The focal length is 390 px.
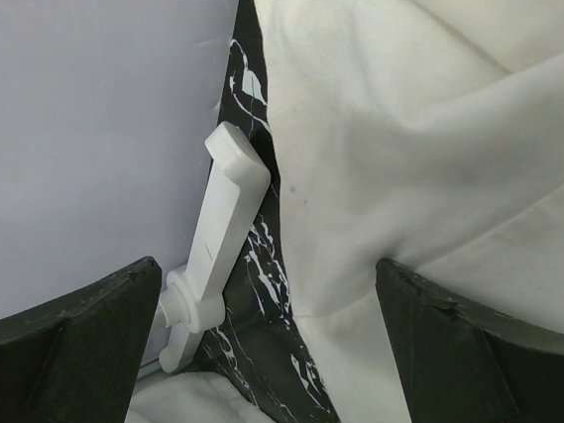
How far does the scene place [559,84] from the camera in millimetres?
87

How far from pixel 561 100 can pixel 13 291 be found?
289mm

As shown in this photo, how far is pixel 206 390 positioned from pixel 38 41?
30.4 centimetres

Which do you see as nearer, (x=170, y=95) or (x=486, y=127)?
(x=486, y=127)

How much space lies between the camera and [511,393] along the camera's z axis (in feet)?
0.228

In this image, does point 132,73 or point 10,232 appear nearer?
point 132,73

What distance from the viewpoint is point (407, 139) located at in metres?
0.117

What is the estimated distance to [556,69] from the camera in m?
0.087

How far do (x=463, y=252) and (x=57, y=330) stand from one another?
0.109 meters

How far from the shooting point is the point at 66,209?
220mm

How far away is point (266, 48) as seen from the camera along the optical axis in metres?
0.164

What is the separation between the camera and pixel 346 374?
0.181 metres

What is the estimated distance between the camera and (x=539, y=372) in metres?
0.063

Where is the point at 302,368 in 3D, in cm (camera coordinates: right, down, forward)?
(1.3, 9.5, 23.3)

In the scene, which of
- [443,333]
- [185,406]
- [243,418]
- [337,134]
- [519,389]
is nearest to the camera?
[519,389]

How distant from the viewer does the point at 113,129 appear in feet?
0.660

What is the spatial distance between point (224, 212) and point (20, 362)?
157 mm

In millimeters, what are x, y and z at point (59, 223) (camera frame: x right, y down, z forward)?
(-131, 7, 224)

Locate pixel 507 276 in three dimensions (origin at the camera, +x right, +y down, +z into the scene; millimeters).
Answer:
(63, 18, 109)

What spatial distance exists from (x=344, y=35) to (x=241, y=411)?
0.979ft

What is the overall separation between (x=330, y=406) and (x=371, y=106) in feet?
0.565

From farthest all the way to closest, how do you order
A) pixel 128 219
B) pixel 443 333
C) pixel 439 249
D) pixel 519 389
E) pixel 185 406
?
pixel 185 406, pixel 128 219, pixel 439 249, pixel 443 333, pixel 519 389

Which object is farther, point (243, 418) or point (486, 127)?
point (243, 418)
